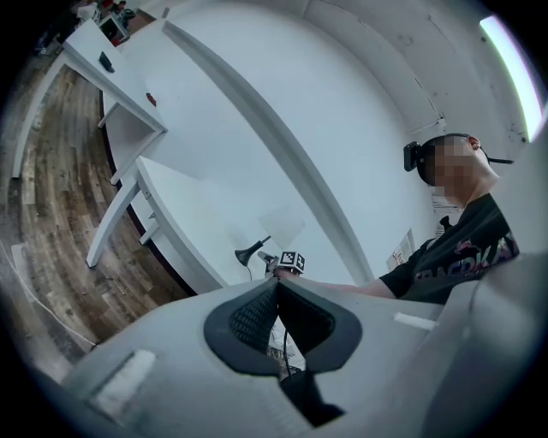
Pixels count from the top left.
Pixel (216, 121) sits 83.4 cm from the camera.
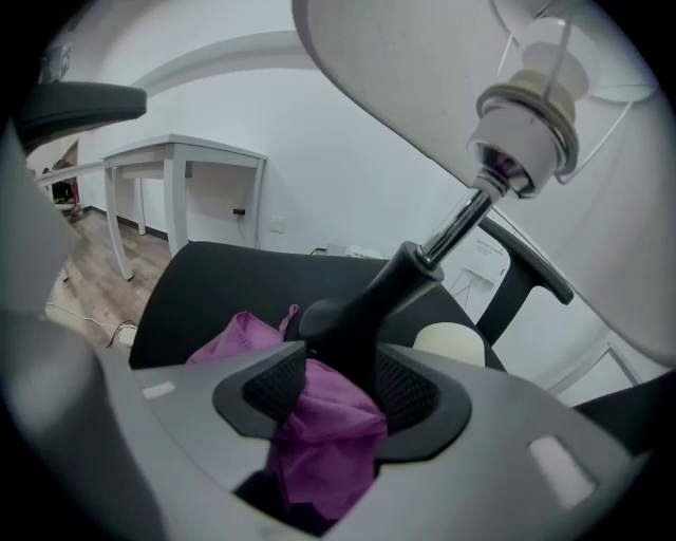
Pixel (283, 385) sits 7.3 cm from the camera.
